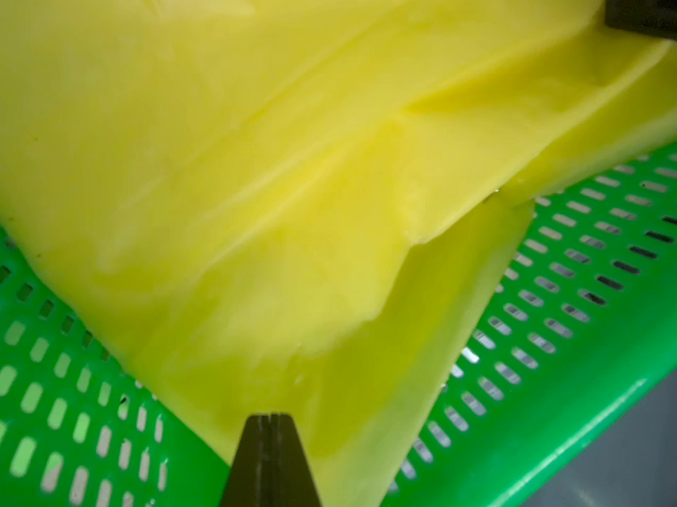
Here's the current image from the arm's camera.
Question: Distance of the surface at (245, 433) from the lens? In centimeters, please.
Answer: 8.3 centimeters.

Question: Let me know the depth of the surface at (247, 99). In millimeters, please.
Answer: 110 millimeters.

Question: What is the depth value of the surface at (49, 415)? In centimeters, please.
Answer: 9.6 centimeters.

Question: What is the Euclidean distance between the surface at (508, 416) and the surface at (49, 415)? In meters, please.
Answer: 0.146 meters.

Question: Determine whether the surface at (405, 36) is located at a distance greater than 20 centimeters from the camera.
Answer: Nope.

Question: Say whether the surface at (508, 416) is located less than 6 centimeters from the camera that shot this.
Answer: Nope.

